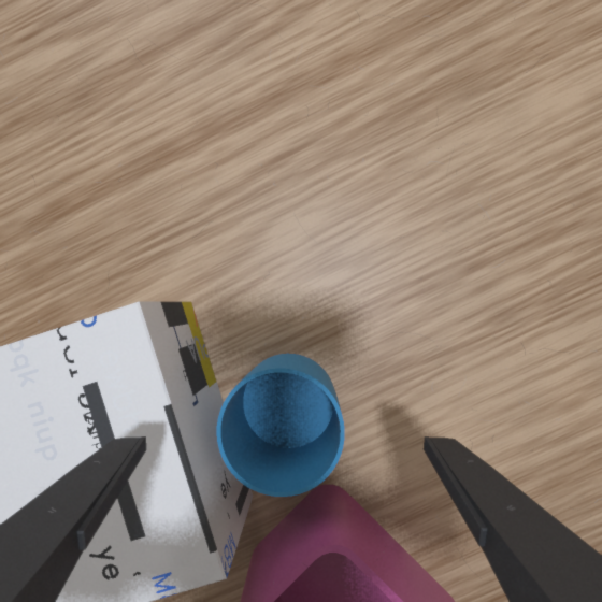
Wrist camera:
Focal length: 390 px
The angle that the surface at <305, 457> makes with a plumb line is 1°.
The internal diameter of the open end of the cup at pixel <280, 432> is 5.1 centimeters.
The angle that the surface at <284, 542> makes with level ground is 90°.
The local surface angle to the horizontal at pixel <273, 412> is 0°.
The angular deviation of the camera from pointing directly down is 2°.
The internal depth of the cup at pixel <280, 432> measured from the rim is 4.9 centimeters.
